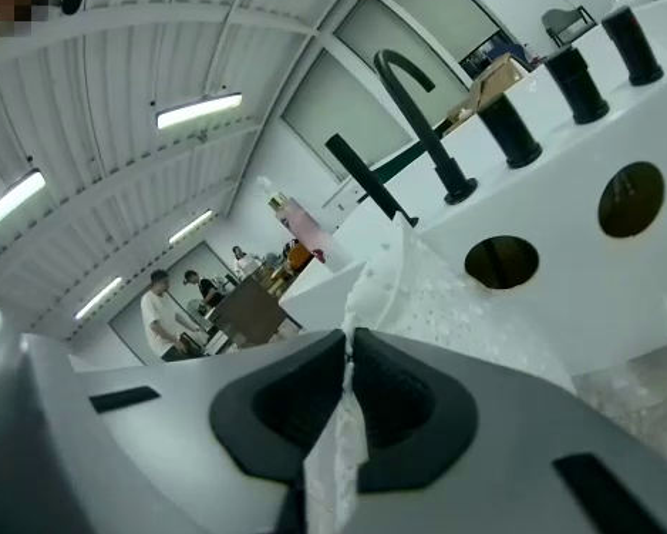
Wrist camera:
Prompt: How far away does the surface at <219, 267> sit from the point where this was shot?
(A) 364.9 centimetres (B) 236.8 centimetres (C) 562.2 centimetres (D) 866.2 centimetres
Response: C

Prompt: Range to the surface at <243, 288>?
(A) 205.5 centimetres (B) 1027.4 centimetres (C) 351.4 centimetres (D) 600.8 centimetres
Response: A

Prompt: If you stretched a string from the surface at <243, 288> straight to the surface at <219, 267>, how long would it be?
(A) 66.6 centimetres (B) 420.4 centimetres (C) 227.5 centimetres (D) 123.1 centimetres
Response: B

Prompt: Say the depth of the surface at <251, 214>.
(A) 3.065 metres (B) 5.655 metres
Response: B

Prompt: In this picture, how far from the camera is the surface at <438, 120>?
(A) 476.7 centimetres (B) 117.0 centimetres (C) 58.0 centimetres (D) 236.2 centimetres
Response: D

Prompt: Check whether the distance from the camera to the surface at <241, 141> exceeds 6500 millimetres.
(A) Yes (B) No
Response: B

